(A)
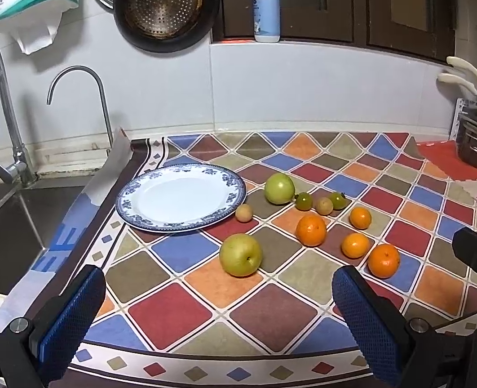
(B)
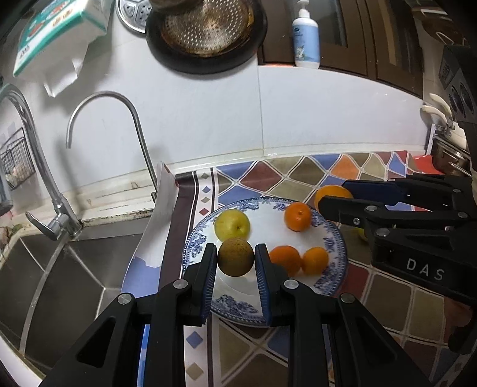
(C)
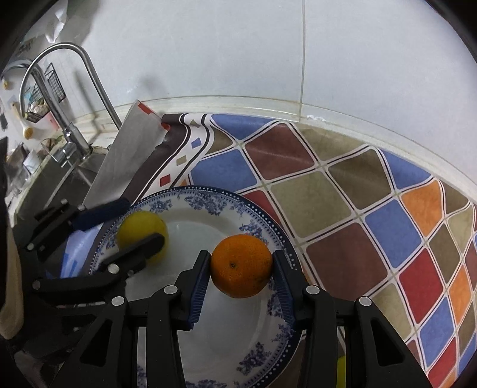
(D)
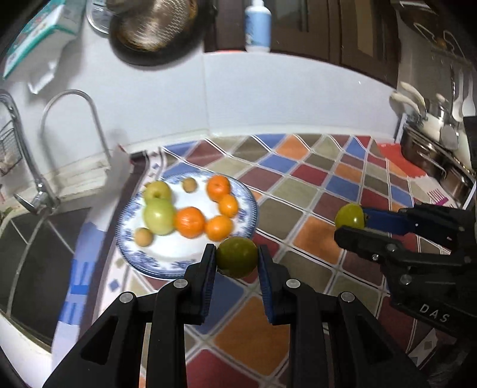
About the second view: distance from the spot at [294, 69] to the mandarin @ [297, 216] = 303 mm
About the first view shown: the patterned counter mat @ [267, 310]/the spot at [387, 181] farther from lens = The spot at [387, 181]
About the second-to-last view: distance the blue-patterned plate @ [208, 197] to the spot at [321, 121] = 155 mm
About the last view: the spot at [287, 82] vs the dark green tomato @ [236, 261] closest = The dark green tomato @ [236, 261]
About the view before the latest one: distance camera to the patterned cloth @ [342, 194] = 181 mm
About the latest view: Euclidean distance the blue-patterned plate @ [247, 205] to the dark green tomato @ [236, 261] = 165 mm
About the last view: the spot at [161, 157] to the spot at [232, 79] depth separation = 57 mm
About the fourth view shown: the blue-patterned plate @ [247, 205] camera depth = 272 mm
